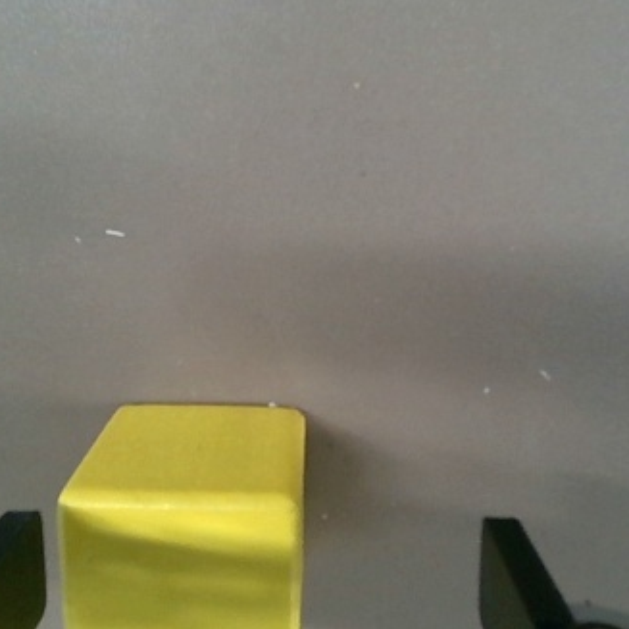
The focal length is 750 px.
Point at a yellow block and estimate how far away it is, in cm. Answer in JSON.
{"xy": [183, 506], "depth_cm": 15.1}
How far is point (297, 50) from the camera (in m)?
0.178
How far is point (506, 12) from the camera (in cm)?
17.4
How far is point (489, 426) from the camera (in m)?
0.195
